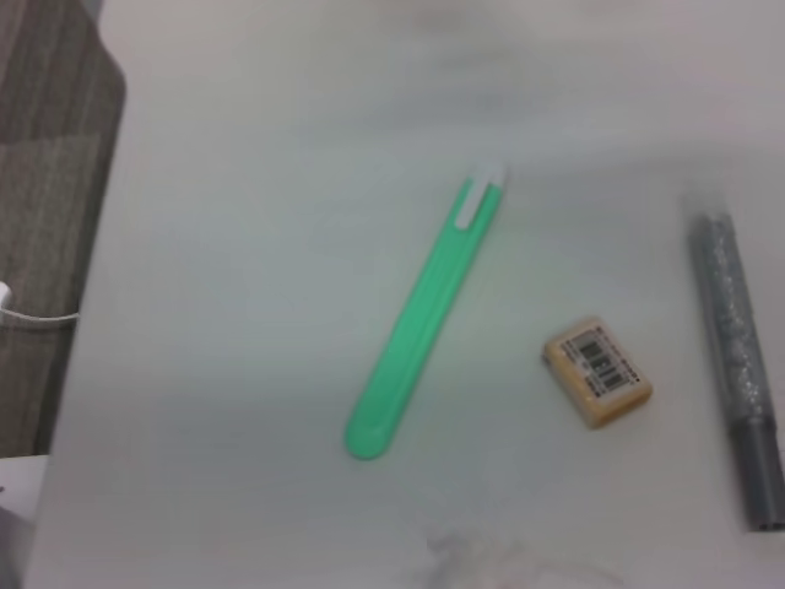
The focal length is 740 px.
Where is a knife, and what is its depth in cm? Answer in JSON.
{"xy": [423, 325], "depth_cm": 26.6}
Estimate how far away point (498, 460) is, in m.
0.246
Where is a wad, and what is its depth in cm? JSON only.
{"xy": [492, 560], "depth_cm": 23.1}
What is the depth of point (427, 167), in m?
0.314
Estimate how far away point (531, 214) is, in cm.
29.6
